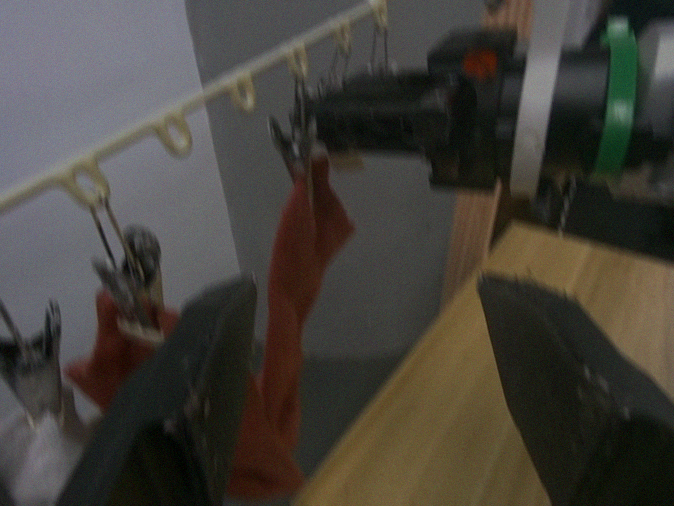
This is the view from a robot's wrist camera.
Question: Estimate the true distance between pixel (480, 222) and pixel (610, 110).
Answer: 35.7 centimetres

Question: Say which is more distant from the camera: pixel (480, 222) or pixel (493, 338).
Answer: pixel (480, 222)

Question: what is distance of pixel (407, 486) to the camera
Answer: 27.5 centimetres

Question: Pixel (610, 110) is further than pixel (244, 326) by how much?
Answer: 4.2 centimetres

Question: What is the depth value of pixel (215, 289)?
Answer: 9.0 centimetres

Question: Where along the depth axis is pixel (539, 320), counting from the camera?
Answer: 7.4 centimetres

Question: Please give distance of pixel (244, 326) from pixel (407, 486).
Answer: 24.2 centimetres

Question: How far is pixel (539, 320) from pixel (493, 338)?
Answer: 2.5 centimetres

